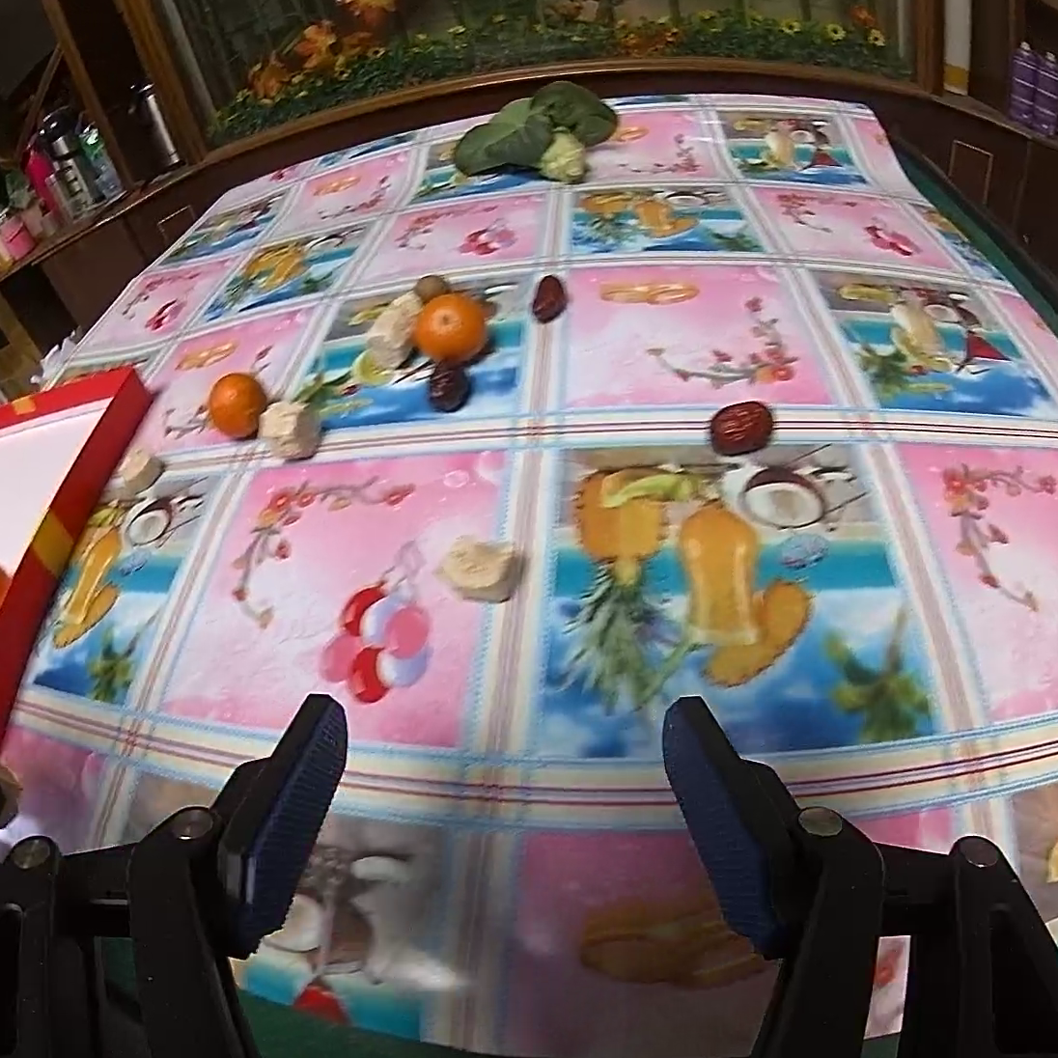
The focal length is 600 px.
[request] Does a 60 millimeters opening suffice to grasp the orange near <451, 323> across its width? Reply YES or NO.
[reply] YES.
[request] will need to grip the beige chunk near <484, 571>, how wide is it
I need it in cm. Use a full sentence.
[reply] The real-world width of the beige chunk near <484, 571> is close to 2.7 centimeters.
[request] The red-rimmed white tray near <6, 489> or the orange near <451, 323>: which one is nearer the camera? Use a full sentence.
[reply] For the red-rimmed white tray near <6, 489> versus the orange near <451, 323>, closer to the camera is the orange.
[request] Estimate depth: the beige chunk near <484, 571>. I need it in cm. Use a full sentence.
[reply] In camera coordinates, the beige chunk near <484, 571> has a depth of 19.5 centimeters.
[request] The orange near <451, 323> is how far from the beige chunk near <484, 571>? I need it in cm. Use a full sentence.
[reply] Taking depth into account, the beige chunk near <484, 571> and the orange near <451, 323> are 13.6 centimeters apart.
